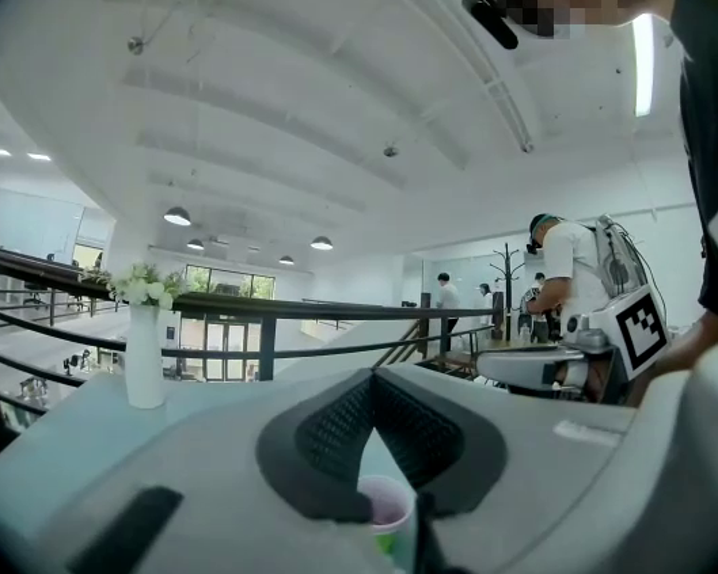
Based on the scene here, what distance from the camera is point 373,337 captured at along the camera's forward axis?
3115 millimetres

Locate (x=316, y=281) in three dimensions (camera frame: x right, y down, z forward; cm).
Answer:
(-152.3, -18.8, 731.5)

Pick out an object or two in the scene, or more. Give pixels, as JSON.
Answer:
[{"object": "cups", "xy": [386, 506]}]

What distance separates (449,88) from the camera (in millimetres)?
1730

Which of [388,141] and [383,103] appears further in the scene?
[388,141]

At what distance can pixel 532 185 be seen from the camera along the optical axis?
2.243 m

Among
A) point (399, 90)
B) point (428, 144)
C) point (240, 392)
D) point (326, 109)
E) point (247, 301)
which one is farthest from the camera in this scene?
point (428, 144)

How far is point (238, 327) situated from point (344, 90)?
768.9 cm

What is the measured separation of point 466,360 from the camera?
112.9cm

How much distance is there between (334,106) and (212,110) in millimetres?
1993

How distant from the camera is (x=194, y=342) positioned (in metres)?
6.030

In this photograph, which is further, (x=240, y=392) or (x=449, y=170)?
(x=449, y=170)

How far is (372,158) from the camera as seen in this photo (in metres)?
3.452

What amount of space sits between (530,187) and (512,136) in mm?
820

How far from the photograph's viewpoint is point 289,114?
2.488 meters

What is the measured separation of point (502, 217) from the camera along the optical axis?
2665mm

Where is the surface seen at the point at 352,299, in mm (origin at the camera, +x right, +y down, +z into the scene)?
(-188, 342, 5652)

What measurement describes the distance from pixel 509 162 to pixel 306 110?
336.9 centimetres
